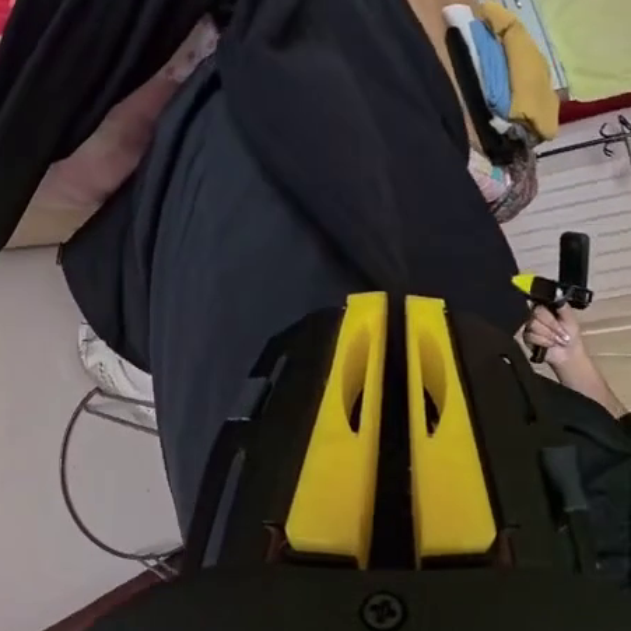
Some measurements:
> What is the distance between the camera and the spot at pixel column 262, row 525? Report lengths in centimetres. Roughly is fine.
7
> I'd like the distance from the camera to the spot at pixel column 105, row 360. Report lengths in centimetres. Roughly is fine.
78
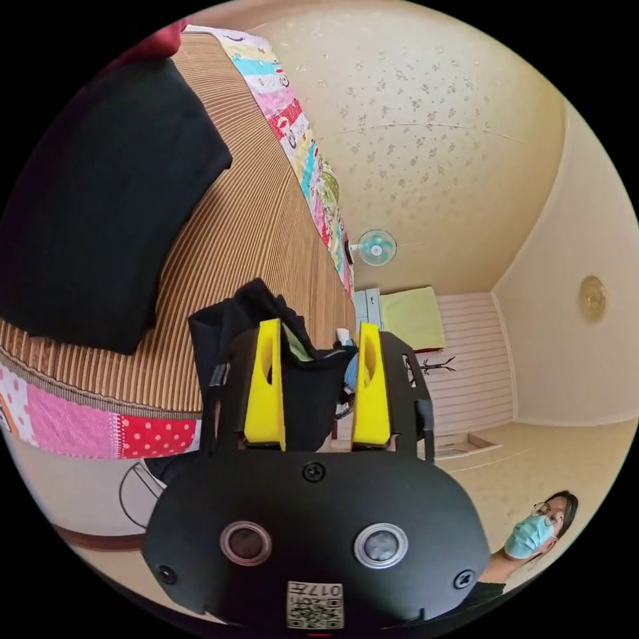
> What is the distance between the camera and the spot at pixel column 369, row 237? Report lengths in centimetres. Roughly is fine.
180
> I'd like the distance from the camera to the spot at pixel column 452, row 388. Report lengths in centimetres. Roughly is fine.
256
